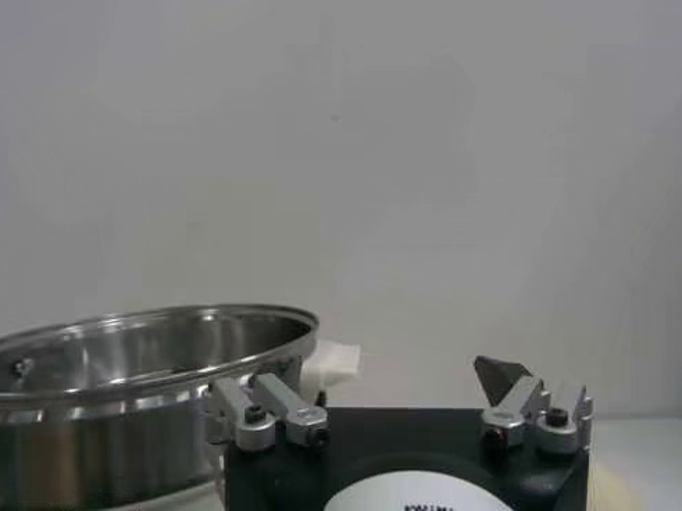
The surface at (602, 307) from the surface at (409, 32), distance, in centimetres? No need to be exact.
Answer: It comes to 49 cm.
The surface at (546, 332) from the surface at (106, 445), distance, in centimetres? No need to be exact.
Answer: It comes to 59 cm.
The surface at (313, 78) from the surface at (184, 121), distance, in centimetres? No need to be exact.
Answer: It comes to 21 cm.
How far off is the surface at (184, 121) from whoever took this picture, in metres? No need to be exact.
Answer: It's roughly 0.70 m from the lens.
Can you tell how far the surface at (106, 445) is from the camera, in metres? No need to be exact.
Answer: I'd estimate 0.28 m.
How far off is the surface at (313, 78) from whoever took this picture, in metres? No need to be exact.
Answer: I'd say 0.67 m.
